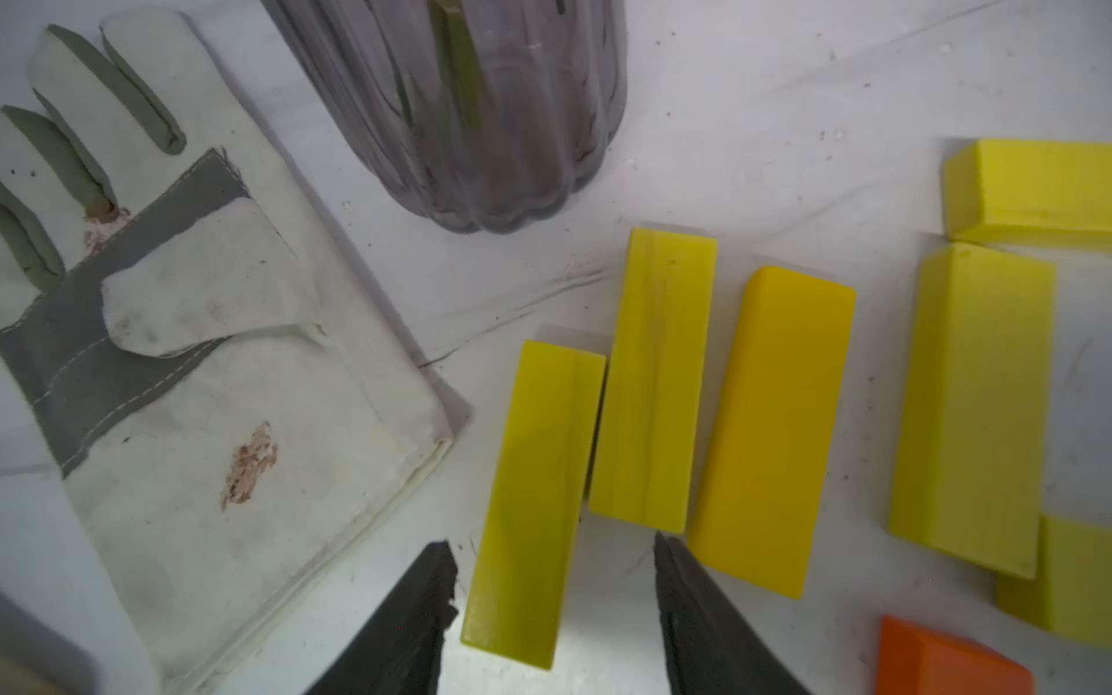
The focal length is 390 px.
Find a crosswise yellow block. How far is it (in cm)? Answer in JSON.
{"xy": [778, 406], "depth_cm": 12.3}
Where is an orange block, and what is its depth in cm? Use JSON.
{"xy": [932, 662], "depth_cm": 10.5}
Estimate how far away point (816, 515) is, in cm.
11.6
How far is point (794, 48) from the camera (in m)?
0.162
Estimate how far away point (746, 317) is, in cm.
13.2
